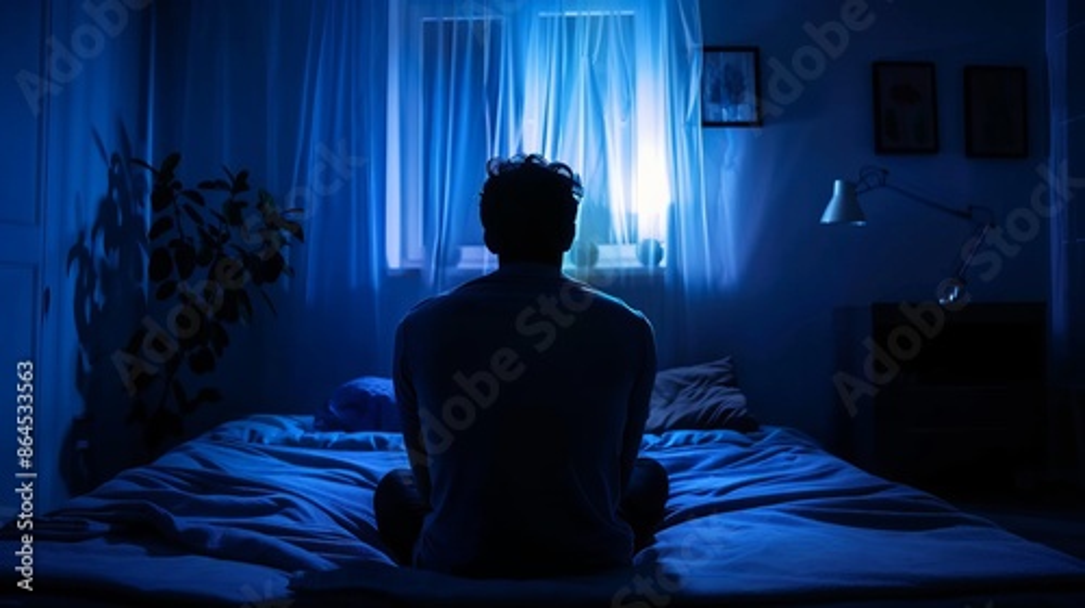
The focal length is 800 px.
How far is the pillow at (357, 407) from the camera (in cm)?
284.6
